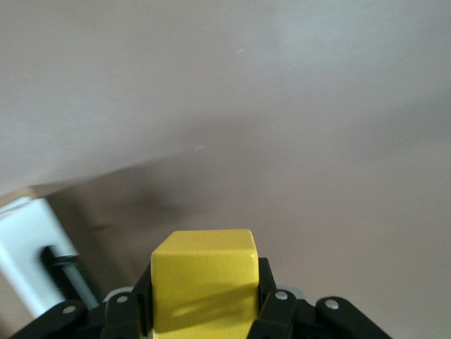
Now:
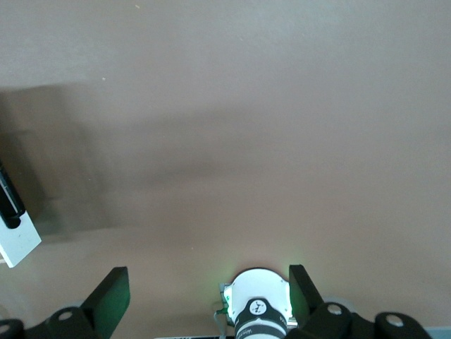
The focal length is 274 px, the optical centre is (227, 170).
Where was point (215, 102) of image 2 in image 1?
[351, 154]
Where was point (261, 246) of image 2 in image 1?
[420, 327]
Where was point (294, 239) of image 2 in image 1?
out of view
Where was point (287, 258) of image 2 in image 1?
out of view
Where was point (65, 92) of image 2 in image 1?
[152, 172]
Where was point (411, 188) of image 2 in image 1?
out of view
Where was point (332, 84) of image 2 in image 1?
out of view
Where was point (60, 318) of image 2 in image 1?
on the gripper
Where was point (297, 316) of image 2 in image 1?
on the gripper
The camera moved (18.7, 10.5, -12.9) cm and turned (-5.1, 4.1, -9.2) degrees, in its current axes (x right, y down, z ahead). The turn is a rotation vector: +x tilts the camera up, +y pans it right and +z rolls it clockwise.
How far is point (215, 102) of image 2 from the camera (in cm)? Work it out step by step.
Match in image 1: (351, 154)
Lens distortion: small
With the camera's turn undone = (351, 154) rotated by (5.1, -4.1, 9.2) degrees = (332, 148)
Parallax in x = 332 − 215 = 117 px
Pixels from centre = 332 − 227 = 105 px
Depth = (focal length × move right − pixels from centre × move ahead) ÷ parallax = (274 × 18.7 − 105 × (-12.9)) ÷ 117 = (5123.8 − (-1354.5)) ÷ 117 = 6478.3 ÷ 117 = 55.4 cm
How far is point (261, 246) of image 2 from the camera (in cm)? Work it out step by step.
Match in image 1: (420, 327)
Lens distortion: small
With the camera's turn undone = (420, 327) rotated by (5.1, -4.1, 9.2) degrees = (361, 315)
Parallax in x = 361 − 261 = 100 px
Pixels from centre = 361 − 227 = 134 px
Depth = (focal length × move right − pixels from centre × move ahead) ÷ parallax = (274 × 18.7 − 134 × (-12.9)) ÷ 100 = (5123.8 − (-1728.6)) ÷ 100 = 6852.4 ÷ 100 = 68.5 cm
